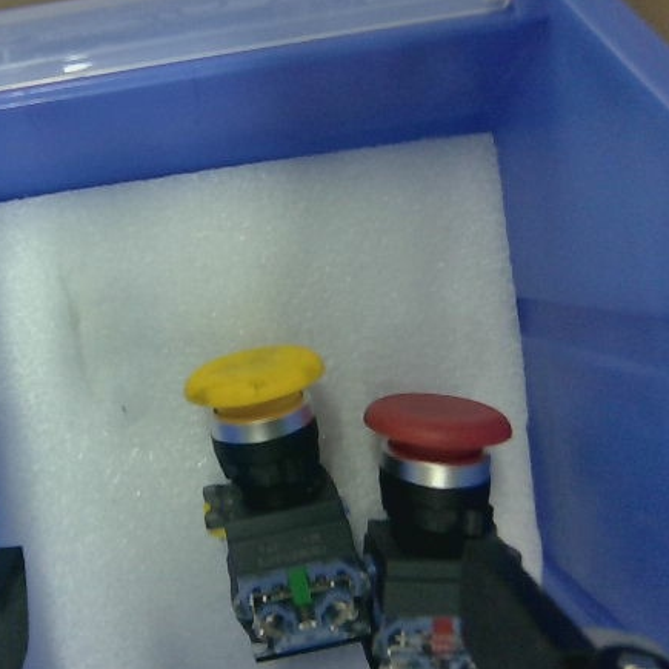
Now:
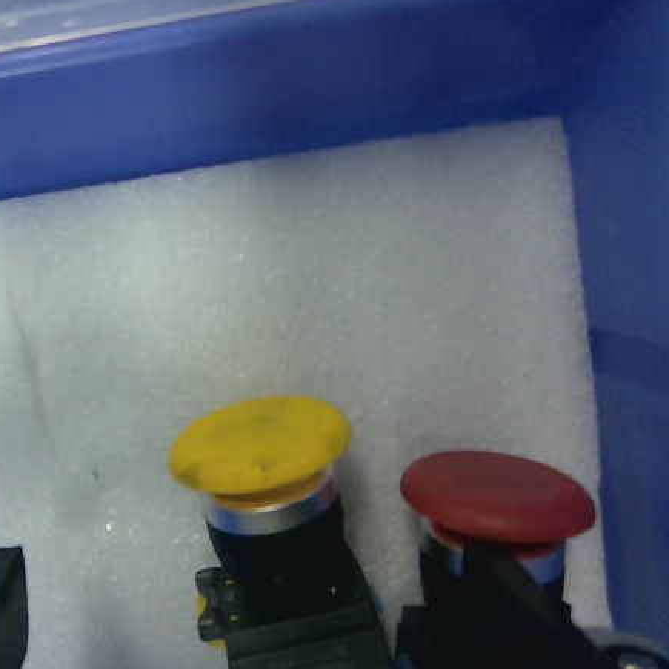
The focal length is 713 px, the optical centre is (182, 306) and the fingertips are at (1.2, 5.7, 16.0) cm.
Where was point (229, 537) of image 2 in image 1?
[230, 446]
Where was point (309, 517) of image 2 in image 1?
[291, 430]
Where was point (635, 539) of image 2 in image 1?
[556, 468]
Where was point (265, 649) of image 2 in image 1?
[256, 536]
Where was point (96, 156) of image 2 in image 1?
[132, 158]
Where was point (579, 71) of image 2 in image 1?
[502, 98]
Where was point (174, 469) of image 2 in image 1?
[188, 393]
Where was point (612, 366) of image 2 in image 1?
[534, 328]
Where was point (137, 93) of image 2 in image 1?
[167, 111]
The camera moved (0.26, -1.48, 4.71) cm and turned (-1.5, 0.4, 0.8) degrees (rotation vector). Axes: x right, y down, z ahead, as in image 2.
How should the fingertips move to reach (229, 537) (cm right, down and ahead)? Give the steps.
Same point in image 1: (230, 446)
Lens distortion: small
Corrected for the turn = (230, 446) rotated by (1.5, -0.4, -0.8) degrees = (227, 426)
Disparity in y = 426 - 537 = -111 px
Pixels from centre = 426 - 306 = 120 px
Depth = (focal length * move down - pixels from centre * move ahead) / disparity = (713 * (-1.48) - 120 * 4.71) / (-111) = (-1055.24 - 565.2) / (-111) = -1620.44 / (-111) = 14.6 cm
Right of the camera = (x - centre x) * depth / focal length = (229 - 182) * 14.6 / 713 = 1.0 cm
Down from the camera = (y - centre y) * depth / focal length = (537 - 306) * 14.6 / 713 = 4.7 cm
From the fingertips = (right, down, depth) - fingertips = (1.0, 4.7, 14.6) - (1.2, 5.7, 16.0) = (-0.2, -1.0, -1.4) cm
Would closing now pinch that exact spot? maybe
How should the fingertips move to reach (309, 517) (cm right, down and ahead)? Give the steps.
Same point in image 1: (291, 430)
Lens distortion: small
Corrected for the turn = (291, 430) rotated by (1.5, -0.4, -0.8) degrees = (287, 409)
Disparity in y = 409 - 517 = -108 px
Pixels from centre = 409 - 306 = 103 px
Depth = (focal length * move down - pixels from centre * move ahead) / disparity = (713 * (-1.48) - 103 * 4.71) / (-108) = (-1055.24 - 485.13) / (-108) = -1540.37 / (-108) = 14.3 cm
Right of the camera = (x - centre x) * depth / focal length = (309 - 182) * 14.3 / 713 = 2.5 cm
Down from the camera = (y - centre y) * depth / focal length = (517 - 306) * 14.3 / 713 = 4.2 cm
From the fingertips = (right, down, depth) - fingertips = (2.5, 4.2, 14.3) - (1.2, 5.7, 16.0) = (1.3, -1.5, -1.7) cm
Would closing now pinch that exact spot? maybe
